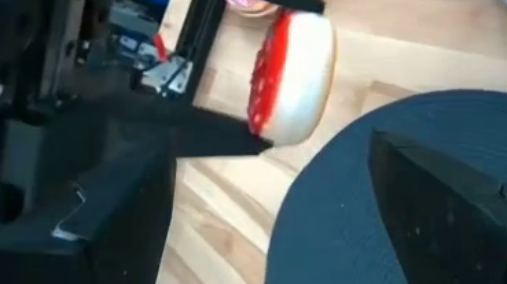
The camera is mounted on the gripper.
Prompt: lateral offset of the cream donut at (291, 78) from the gripper fingers?
Response: 0.4 cm right

Prompt: Please estimate how far the cream donut at (291, 78) lies ahead of the gripper tips along its pointing axis.
A) 3.6 cm
B) 2.2 cm
Response: B) 2.2 cm

